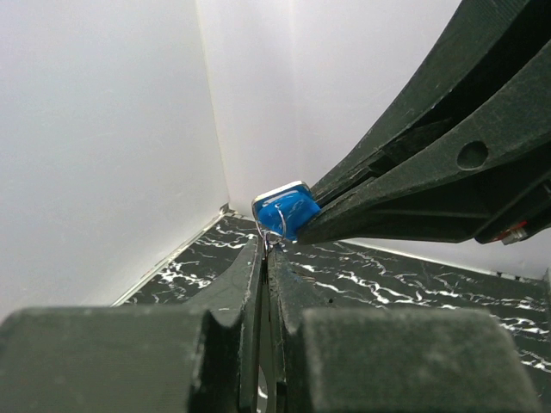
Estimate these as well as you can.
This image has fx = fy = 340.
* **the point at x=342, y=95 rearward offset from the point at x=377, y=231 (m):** 0.497
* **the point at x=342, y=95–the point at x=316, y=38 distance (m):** 0.114
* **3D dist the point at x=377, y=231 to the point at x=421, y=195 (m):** 0.027
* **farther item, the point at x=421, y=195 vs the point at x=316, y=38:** point at x=316, y=38
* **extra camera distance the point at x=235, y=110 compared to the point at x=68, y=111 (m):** 0.242
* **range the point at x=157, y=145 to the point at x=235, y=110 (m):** 0.206
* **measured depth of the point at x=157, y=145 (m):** 0.733
